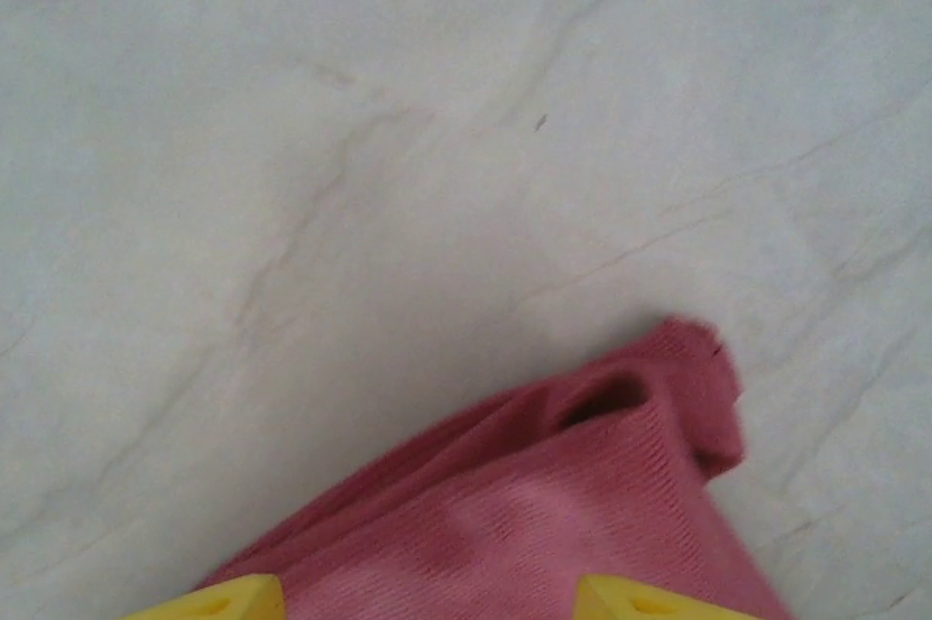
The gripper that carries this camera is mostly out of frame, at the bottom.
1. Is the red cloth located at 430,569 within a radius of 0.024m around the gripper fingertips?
No
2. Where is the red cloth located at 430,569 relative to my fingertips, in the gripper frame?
0.001m right / 0.034m down / 0.043m forward
